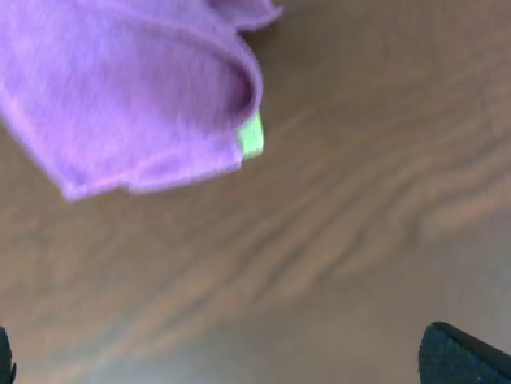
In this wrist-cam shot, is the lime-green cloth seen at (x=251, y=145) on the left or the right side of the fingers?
Right.
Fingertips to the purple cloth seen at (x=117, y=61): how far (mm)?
204 mm.
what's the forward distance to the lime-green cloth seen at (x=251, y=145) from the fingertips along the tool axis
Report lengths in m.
0.219 m.
